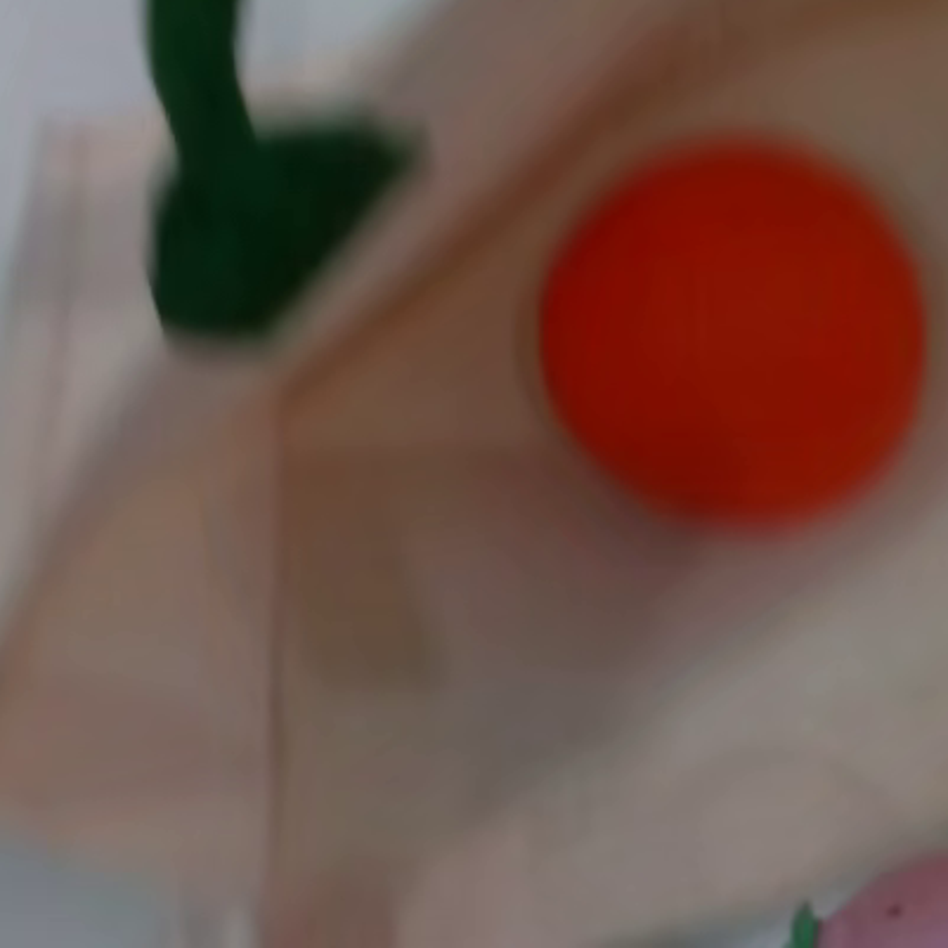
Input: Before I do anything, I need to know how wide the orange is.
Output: 0.105 metres
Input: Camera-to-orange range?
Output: 0.370 metres
